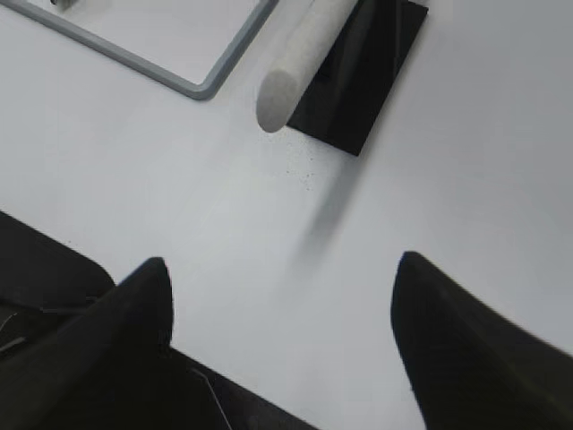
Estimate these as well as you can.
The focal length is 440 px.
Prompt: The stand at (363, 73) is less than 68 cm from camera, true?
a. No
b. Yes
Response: b

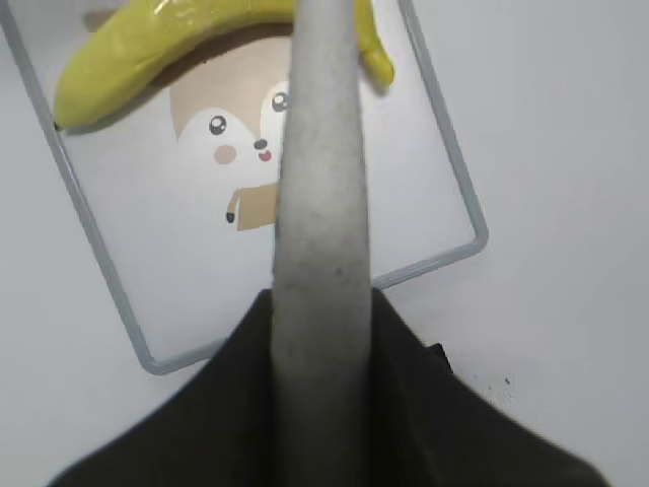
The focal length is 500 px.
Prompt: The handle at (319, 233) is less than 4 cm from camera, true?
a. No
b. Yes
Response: a

